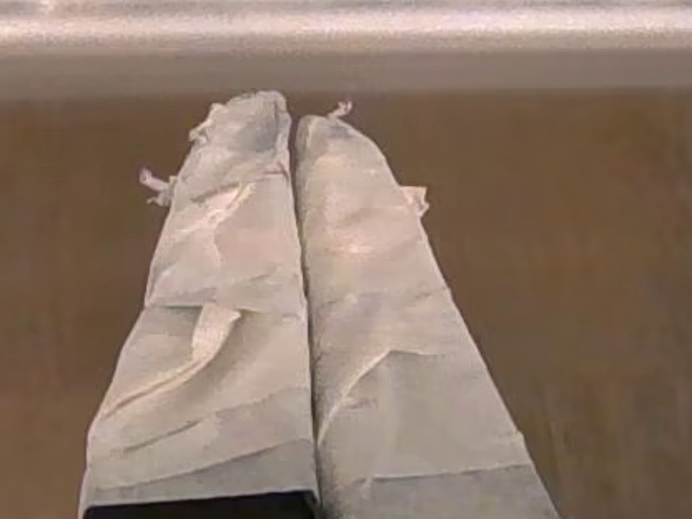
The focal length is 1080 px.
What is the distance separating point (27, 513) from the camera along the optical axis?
0.685m

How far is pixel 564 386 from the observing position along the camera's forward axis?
30.79 inches

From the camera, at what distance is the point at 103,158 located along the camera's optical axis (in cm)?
77.8

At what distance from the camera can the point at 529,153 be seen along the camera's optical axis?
0.840 meters

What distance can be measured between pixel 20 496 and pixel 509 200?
0.407m

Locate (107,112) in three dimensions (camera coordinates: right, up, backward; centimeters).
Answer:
(-18.0, 11.0, -79.2)

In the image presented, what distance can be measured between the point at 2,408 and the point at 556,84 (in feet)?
1.573

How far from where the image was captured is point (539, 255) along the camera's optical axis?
0.813 m

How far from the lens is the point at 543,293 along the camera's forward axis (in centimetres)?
80.3

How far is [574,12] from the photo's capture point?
2.643 feet

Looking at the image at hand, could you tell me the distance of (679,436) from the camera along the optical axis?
2.574ft

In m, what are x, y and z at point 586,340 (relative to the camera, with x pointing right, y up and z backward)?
(0.163, -0.055, -0.797)

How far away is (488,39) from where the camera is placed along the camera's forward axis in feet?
2.627

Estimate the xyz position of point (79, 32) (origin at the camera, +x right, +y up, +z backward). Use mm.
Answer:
(-188, 160, -737)
